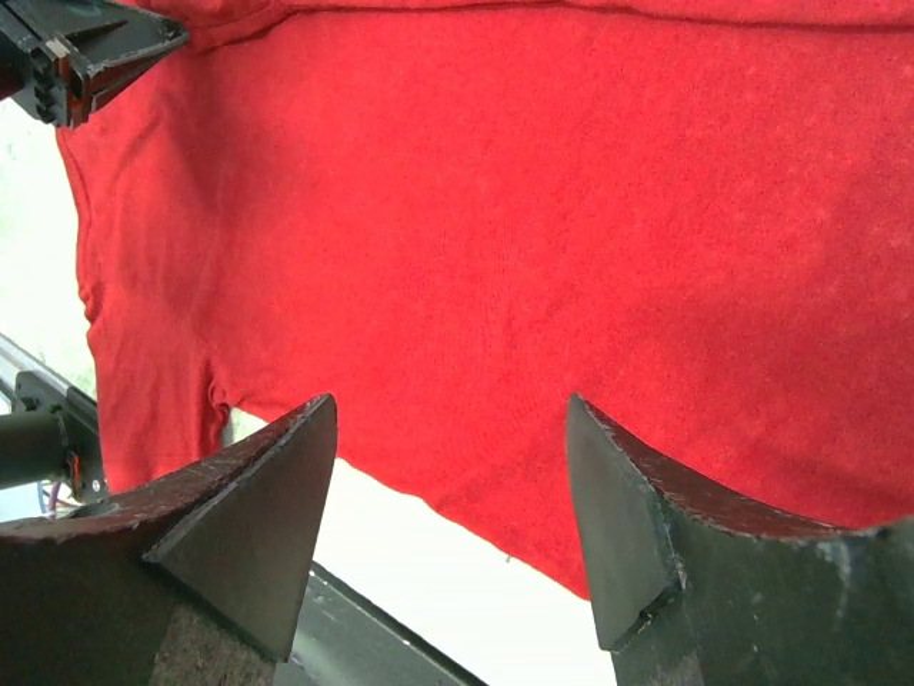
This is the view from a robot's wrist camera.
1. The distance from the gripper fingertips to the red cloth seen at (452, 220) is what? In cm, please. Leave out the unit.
15.5
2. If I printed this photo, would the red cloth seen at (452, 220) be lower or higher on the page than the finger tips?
higher
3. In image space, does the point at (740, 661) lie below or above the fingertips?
below
